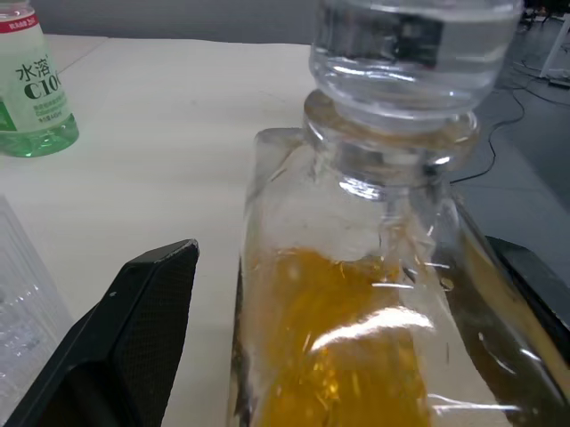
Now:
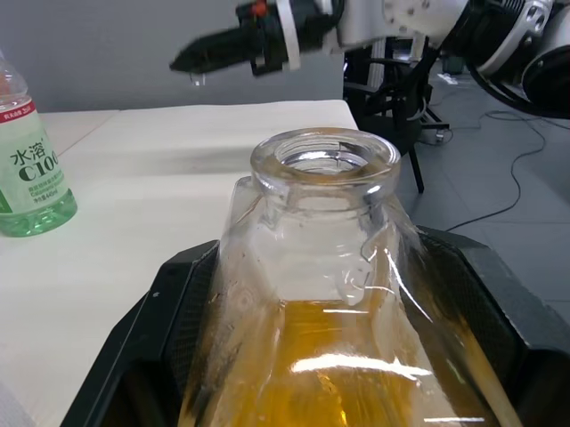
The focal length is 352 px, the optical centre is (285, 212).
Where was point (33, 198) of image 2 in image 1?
[38, 118]
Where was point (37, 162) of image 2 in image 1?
[43, 80]
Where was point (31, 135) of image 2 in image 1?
[36, 50]
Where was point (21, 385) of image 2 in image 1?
[53, 286]
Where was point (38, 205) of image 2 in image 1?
[42, 126]
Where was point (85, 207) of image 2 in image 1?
[84, 134]
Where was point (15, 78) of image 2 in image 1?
out of view
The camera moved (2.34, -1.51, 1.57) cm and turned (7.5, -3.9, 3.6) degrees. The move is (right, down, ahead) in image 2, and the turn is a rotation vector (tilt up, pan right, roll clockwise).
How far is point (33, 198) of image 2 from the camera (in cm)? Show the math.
Match in image 1: (38, 118)
Lens distortion: small
With the camera's turn undone = (38, 118) rotated by (-7.5, 3.9, -3.6) degrees = (74, 183)
Shift in x = 74 − 33 = 41 px
Pixels from centre = 74 − 285 = -211 px
Depth = (focal length × move right − pixels from centre × move ahead) ÷ shift = (352 × 2.34 − (-211) × 1.57) ÷ 41 = (823.68 − (-331.27)) ÷ 41 = 1154.95 ÷ 41 = 28.2 cm
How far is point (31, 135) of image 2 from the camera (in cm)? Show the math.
Match in image 1: (36, 50)
Lens distortion: small
With the camera's turn undone = (36, 50) rotated by (-7.5, 3.9, -3.6) degrees = (73, 122)
Shift in x = 73 − 31 = 42 px
Pixels from centre = 73 − 285 = -212 px
Depth = (focal length × move right − pixels from centre × move ahead) ÷ shift = (352 × 2.34 − (-212) × 1.57) ÷ 42 = (823.68 − (-332.84)) ÷ 42 = 1156.52 ÷ 42 = 27.5 cm
